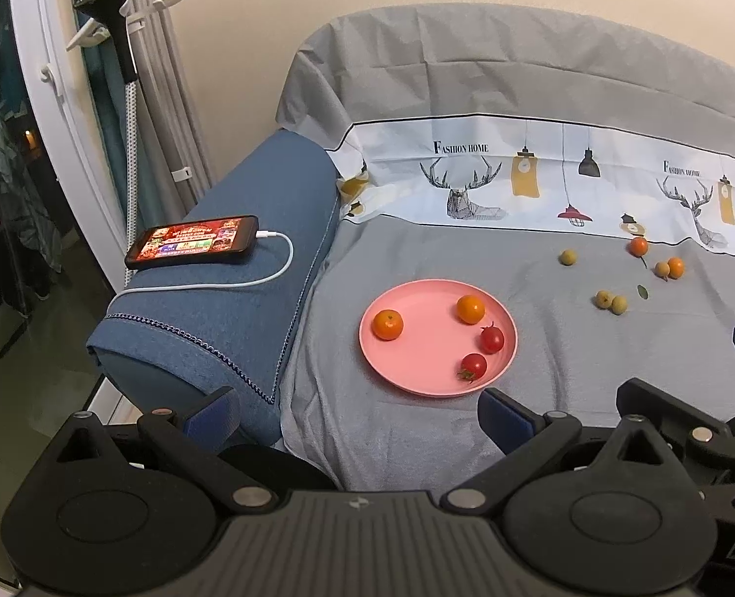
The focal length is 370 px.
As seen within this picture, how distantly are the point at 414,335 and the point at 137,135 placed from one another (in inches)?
31.05

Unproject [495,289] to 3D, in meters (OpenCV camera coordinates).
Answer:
(0.196, -0.014, 0.539)

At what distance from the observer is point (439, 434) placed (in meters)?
0.368

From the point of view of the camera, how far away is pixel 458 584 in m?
0.039

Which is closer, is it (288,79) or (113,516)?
(113,516)

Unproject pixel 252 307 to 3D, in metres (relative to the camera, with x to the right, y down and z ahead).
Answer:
(-0.120, 0.009, 0.369)

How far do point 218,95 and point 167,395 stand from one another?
97.1cm

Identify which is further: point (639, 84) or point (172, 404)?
point (639, 84)

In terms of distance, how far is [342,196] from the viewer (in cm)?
77.2

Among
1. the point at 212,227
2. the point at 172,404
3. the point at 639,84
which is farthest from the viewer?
the point at 639,84

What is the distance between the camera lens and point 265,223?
46.5 centimetres

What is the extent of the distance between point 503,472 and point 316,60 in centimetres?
84.0

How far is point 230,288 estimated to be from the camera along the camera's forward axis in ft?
1.175

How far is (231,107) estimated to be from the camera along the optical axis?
37.04 inches

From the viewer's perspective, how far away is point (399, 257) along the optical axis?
609 mm

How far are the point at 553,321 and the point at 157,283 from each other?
1.655 ft

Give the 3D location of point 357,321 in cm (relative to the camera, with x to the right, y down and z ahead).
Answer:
(-1.3, 3.1, 49.2)

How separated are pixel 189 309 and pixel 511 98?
0.739 metres

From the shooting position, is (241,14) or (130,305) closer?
(130,305)

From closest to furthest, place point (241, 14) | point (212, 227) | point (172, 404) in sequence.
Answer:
point (172, 404), point (212, 227), point (241, 14)

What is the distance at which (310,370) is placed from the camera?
424 mm

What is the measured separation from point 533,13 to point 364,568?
0.937 m

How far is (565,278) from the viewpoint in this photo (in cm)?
53.8
